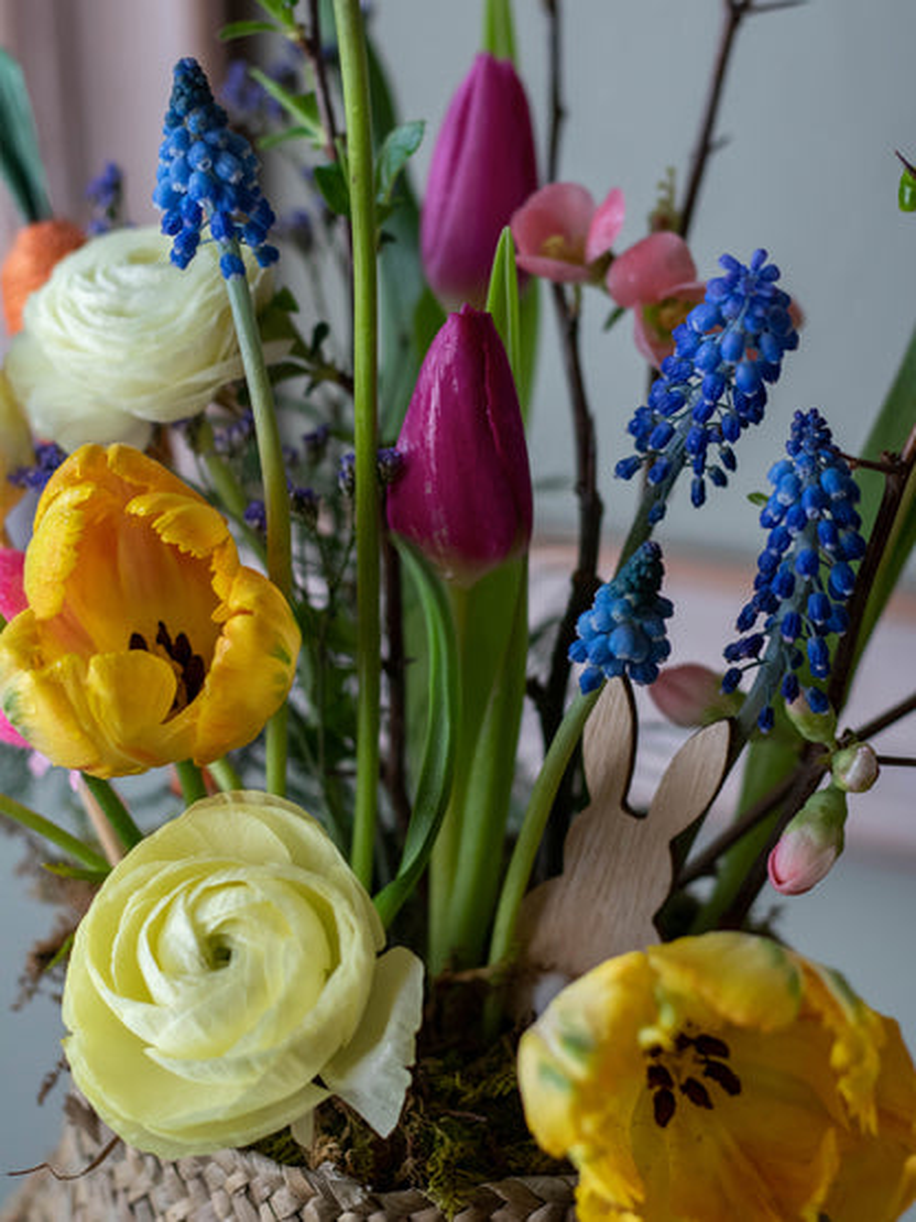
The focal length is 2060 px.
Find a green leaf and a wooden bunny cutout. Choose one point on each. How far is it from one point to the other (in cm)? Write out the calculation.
Green leaf: at (432, 743), depth ≈ 36.6 cm
Wooden bunny cutout: at (617, 844), depth ≈ 37.2 cm
Gap across the image ≈ 3.8 cm
Depth gap = 37.2 − 36.6 = 0.6 cm
Straight-line distance = √(gap across the image² + depth gap²) = √(3.8² + 0.6²) = 3.8 cm
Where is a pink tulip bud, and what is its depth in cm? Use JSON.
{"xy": [463, 454], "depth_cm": 34.6}
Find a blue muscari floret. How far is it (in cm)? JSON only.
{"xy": [800, 571], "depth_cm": 32.7}
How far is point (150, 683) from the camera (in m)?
0.33
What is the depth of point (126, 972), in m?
0.34
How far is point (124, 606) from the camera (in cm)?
35.5
